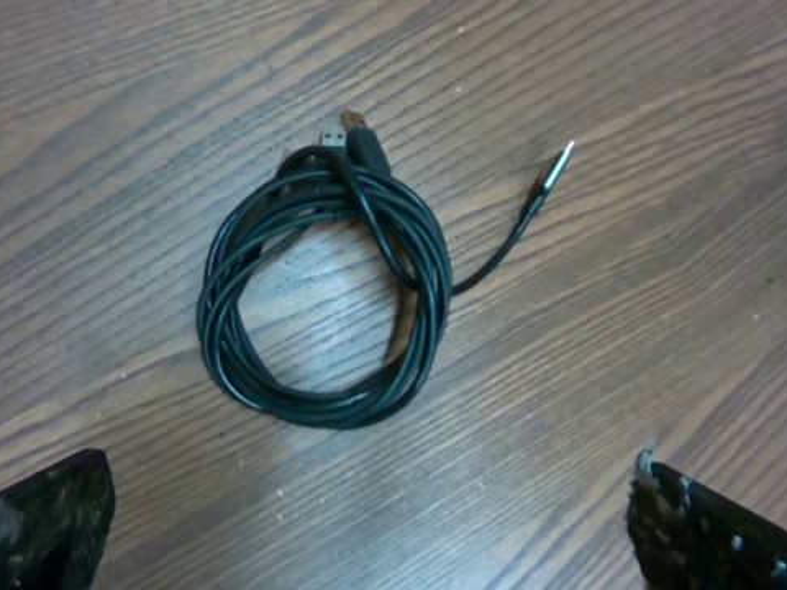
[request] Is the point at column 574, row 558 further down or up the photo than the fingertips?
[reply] down
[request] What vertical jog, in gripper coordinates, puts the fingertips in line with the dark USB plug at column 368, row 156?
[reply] up by 0.8 in
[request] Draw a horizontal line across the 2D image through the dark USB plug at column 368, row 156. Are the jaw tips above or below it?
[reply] below
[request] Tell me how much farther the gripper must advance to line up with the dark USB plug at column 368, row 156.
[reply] 7.2 in
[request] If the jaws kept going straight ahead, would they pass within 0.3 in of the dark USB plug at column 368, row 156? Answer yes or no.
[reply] no
